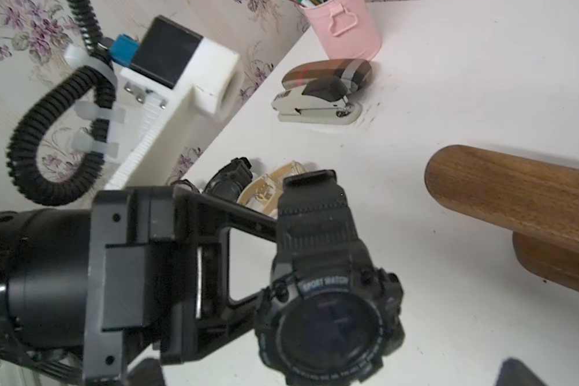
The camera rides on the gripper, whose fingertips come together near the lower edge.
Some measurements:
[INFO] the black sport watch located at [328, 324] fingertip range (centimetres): 3.8
